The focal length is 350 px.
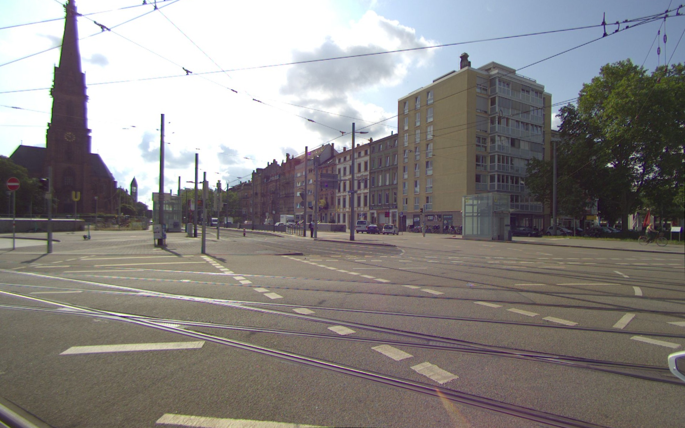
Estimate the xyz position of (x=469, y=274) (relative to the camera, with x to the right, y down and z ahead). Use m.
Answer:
(3.73, 1.66, 10.53)

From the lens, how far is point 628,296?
7386mm

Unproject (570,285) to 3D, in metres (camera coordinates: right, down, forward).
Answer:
(5.67, 1.66, 8.85)

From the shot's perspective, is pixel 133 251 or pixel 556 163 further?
pixel 556 163

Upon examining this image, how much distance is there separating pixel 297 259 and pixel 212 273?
418cm

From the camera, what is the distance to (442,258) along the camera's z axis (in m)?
15.5

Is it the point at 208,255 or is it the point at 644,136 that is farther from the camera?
the point at 644,136

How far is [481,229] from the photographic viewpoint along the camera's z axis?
112ft

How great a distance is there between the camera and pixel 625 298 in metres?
7.19

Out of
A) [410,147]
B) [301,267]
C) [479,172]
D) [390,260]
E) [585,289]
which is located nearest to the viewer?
[585,289]

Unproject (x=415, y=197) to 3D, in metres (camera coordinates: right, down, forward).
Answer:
(11.96, -3.10, 59.47)

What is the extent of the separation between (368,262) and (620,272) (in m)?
8.28

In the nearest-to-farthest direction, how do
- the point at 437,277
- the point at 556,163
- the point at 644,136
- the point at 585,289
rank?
the point at 585,289, the point at 437,277, the point at 644,136, the point at 556,163

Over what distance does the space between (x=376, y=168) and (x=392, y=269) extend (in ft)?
196

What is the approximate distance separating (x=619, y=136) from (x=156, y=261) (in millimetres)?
47458

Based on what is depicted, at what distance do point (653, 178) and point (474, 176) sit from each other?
787 inches

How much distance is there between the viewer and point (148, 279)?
349 inches

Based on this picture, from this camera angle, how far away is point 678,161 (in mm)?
37096

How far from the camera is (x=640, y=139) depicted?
3687 centimetres

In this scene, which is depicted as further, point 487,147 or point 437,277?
point 487,147

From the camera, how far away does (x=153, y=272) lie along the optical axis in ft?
32.4

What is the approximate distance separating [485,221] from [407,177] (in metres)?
29.1

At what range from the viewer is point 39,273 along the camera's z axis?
30.7ft
